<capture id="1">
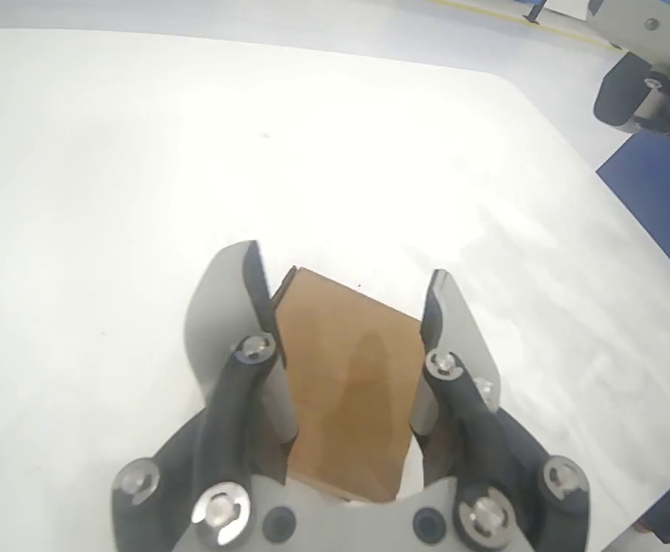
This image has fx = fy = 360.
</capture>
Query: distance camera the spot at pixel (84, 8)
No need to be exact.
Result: 164 cm
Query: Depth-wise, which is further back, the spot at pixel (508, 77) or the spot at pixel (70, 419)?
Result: the spot at pixel (508, 77)
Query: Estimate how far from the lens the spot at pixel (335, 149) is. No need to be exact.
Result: 38 cm
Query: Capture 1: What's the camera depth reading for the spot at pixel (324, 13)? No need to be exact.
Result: 217 cm
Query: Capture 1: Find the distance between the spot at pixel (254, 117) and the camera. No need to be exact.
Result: 37 cm
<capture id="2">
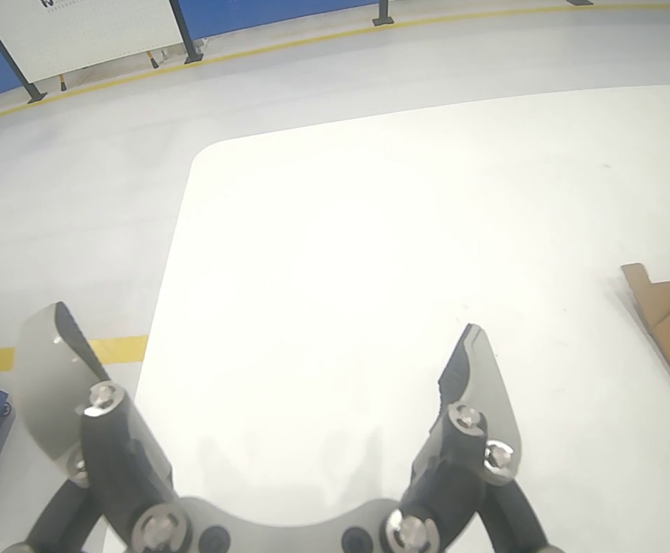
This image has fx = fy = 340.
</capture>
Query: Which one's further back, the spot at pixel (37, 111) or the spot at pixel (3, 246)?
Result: the spot at pixel (37, 111)
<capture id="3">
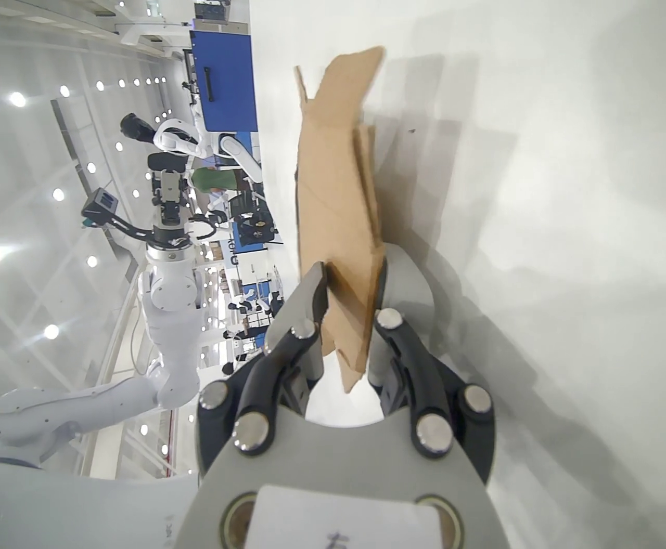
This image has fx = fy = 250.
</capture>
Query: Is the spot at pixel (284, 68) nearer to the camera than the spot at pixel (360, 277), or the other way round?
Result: the spot at pixel (360, 277)
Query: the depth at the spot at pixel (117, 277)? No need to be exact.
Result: 473 cm
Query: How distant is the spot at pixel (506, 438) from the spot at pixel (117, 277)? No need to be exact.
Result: 654 cm
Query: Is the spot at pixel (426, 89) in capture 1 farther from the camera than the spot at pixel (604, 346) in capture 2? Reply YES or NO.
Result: YES
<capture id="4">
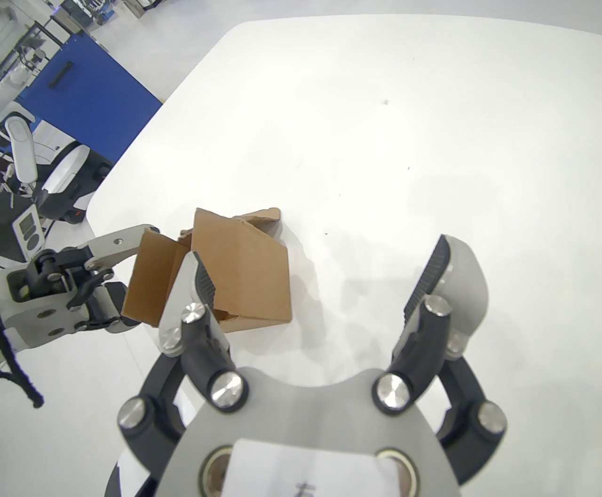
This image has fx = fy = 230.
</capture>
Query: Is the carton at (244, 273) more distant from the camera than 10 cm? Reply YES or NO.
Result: YES
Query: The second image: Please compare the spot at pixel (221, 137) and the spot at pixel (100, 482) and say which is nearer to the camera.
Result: the spot at pixel (100, 482)
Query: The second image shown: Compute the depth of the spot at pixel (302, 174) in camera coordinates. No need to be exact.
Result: 47 cm
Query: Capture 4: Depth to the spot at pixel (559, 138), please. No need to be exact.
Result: 20 cm
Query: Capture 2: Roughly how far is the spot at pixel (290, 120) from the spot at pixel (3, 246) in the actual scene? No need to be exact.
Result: 170 cm
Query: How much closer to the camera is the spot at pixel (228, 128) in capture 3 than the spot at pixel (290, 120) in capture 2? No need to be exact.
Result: 76 cm
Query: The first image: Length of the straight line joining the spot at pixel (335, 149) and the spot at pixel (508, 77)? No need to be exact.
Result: 266 cm
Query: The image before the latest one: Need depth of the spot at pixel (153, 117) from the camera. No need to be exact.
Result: 547 cm
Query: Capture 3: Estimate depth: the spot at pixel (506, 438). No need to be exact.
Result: 9 cm
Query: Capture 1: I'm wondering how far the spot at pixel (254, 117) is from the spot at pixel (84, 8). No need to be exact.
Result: 199 cm
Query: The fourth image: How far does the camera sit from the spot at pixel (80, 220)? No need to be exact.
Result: 200 cm
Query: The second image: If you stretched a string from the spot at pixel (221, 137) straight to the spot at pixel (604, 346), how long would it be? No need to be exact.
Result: 207 cm
